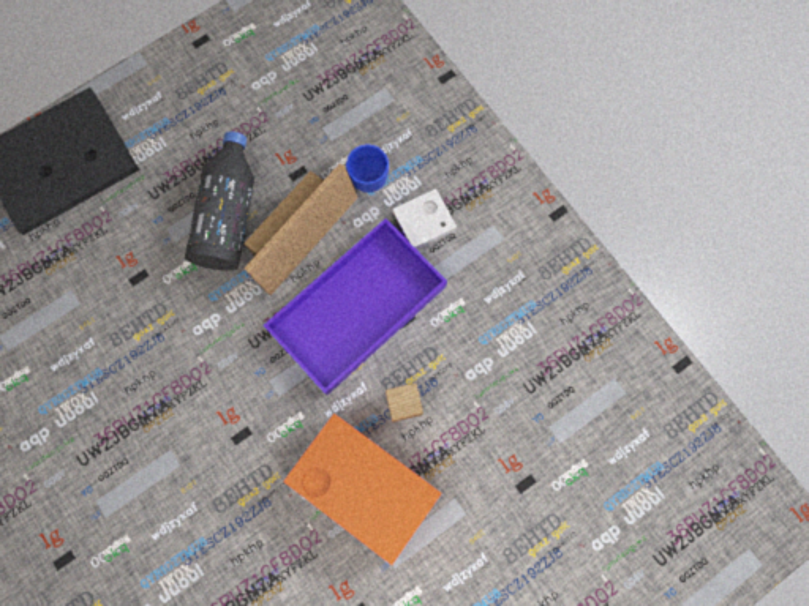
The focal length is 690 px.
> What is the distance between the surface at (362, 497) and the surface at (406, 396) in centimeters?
13.0
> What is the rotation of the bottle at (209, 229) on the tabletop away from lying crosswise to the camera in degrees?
83
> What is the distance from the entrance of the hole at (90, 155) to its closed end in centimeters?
1.0
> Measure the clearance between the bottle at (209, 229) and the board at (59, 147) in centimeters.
10.0
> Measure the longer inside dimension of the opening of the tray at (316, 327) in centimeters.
20.0
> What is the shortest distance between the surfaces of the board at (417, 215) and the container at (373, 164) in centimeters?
3.6
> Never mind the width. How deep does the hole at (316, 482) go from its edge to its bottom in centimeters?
0.7
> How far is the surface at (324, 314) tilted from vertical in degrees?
90
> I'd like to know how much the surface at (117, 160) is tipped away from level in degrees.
0
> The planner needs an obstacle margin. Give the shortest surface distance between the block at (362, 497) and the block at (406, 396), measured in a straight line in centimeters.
3.4
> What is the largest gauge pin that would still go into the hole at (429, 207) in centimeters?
2.0
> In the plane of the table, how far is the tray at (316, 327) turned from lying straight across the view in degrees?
43
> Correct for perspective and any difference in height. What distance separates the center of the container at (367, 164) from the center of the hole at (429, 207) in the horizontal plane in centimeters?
9.7
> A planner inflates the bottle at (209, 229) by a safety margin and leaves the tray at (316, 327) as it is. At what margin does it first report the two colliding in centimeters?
8.0
